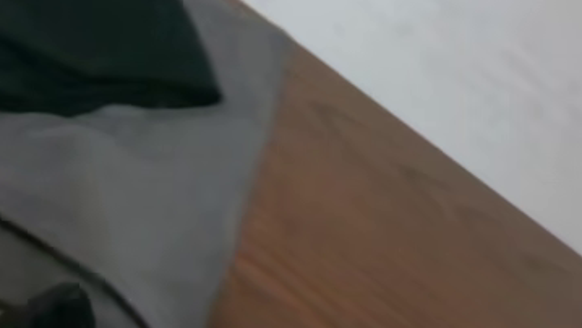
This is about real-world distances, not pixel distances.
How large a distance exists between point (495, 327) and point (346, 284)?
0.17m

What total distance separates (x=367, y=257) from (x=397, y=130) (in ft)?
0.76

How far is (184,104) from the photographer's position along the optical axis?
1.069ft

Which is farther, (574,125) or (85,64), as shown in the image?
(574,125)

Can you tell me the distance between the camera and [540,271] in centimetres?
58.4

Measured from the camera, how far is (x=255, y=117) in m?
0.36

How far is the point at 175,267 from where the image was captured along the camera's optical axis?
249 mm

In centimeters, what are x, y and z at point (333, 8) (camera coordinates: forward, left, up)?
(57.8, -4.8, 17.4)

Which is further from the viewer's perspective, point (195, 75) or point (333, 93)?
point (333, 93)

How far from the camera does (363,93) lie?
0.62 m

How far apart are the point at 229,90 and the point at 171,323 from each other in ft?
0.56

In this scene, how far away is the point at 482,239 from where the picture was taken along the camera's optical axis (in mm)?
552

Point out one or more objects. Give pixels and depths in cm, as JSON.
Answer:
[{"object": "trousers", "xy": [145, 213], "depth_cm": 25.5}]

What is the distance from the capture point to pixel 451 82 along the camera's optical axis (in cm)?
59.8

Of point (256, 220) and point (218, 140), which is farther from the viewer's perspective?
point (256, 220)

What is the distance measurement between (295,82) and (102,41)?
0.27 metres

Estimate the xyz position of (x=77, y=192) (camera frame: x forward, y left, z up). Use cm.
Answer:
(22.9, 8.8, -1.1)

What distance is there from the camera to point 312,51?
2.006 feet
